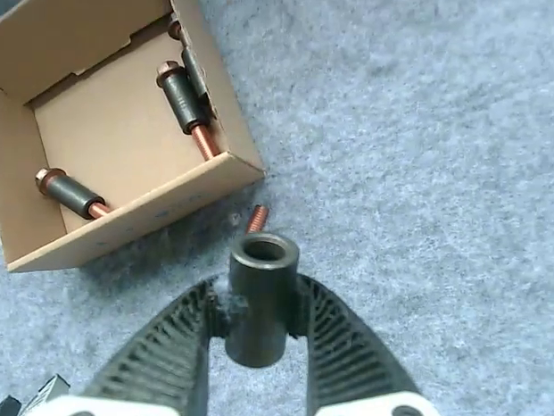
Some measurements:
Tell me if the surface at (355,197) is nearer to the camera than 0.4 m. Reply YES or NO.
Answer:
YES
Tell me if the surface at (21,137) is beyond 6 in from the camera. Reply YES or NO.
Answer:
YES
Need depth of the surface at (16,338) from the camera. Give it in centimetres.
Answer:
The depth is 29.2 cm.
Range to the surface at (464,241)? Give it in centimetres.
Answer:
Roughly 20.7 cm from the viewpoint.
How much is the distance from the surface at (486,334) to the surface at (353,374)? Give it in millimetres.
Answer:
It's about 148 mm.
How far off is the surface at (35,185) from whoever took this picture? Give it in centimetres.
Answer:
Somewhere near 27.7 cm.
